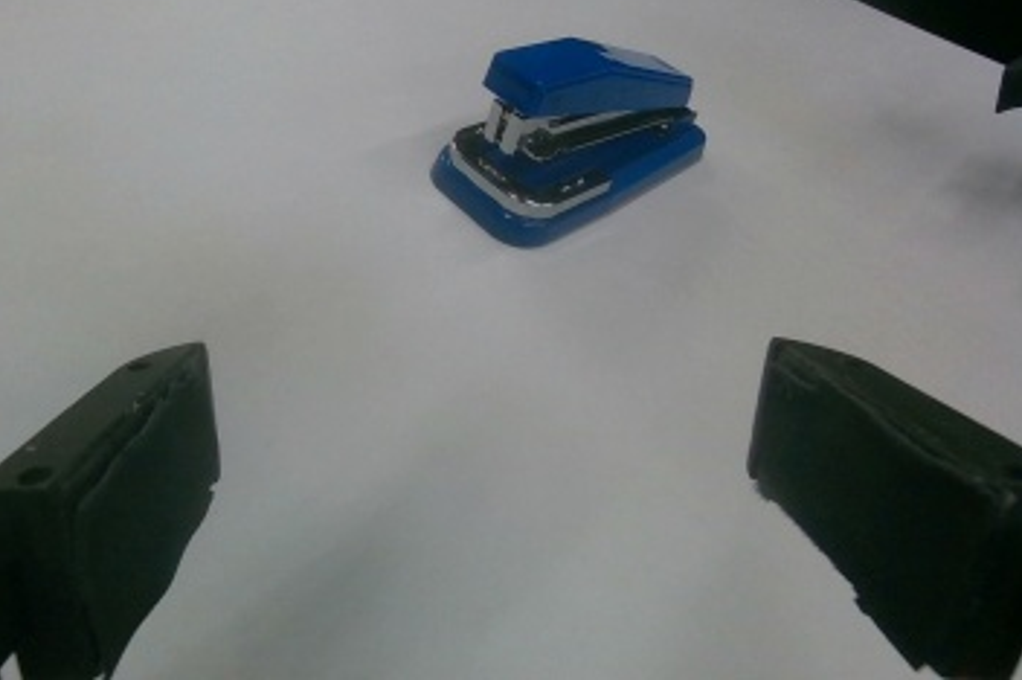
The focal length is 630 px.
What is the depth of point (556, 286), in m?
0.22
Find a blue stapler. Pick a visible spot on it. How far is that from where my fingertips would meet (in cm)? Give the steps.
Where the fingertips would meet: pixel (475, 373), depth ≈ 11.4 cm
Blue stapler: pixel (590, 135), depth ≈ 24.5 cm
Ahead = object depth - fingertip depth = 24.5 - 11.4 = 13.1 cm
Right of the fingertips ≈ 5.6 cm
Down from the fingertips ≈ -8.4 cm
Distance = sqrt(ahead^2 + right^2 + down^2) = sqrt(13.1^2 + 5.6^2 + (-8.4)^2) = 16.5 cm
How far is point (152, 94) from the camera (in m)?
0.26
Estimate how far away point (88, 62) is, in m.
0.27
